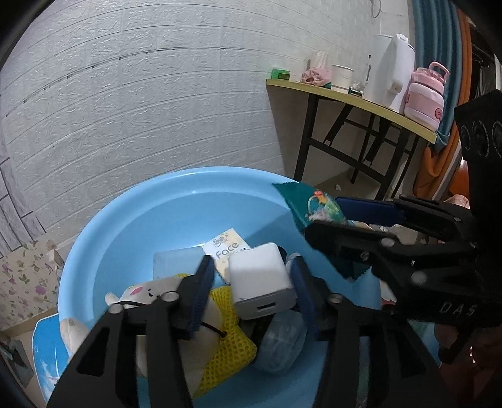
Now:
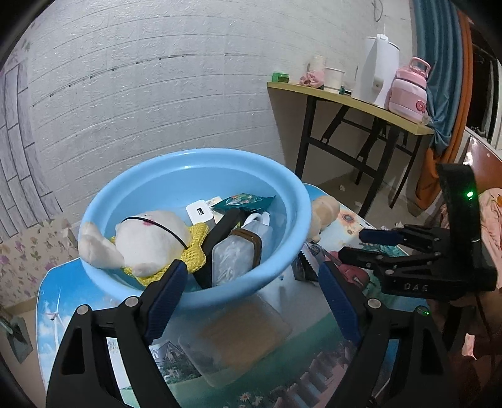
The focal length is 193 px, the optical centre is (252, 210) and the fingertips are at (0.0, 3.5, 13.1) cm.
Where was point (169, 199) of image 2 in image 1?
[172, 234]
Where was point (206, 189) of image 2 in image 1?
[216, 220]
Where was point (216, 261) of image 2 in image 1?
[266, 352]
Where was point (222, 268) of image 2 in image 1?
[273, 357]
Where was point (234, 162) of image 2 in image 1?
[246, 185]
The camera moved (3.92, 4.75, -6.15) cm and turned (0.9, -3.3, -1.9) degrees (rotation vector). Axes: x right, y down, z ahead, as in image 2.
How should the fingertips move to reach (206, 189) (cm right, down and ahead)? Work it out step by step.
In image 1: (216, 220)
Lens distortion: small
Without the rotation = (216, 220) rotated by (-0.9, 3.3, 1.9) degrees = (227, 222)
Shift in y = 222 - 189 = 33 px
Pixels from centre = 222 - 210 = 12 px
Depth = (focal length · move down - pixels from centre · move ahead) / shift = (193 · 4.75 - 12 · (-6.15)) / 33 = (916.75 - (-73.8)) / 33 = 990.55 / 33 = 30.0 cm
Right of the camera = (x - centre x) · depth / focal length = (206 - 252) · 30.0 / 193 = -7.2 cm
Down from the camera = (y - centre y) · depth / focal length = (189 - 210) · 30.0 / 193 = -3.3 cm
From the fingertips = (right, down, depth) - fingertips = (-7.2, -3.3, 30.0) - (0.0, 3.5, 13.1) = (-7.2, -6.8, 16.9) cm
Is that point where the fingertips would close? no
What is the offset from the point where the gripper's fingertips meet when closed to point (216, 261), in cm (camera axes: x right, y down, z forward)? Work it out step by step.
In image 1: (266, 352)
Lens distortion: too large to triangulate
Estimated depth ≈ 15.6 cm
Right of the camera ≈ -2.9 cm
Down from the camera ≈ 4.4 cm
From the fingertips = (right, down, depth) - fingertips = (-2.9, 4.4, 15.6) - (0.0, 3.5, 13.1) = (-2.9, 0.9, 2.5) cm
Is that point where the fingertips would close? no
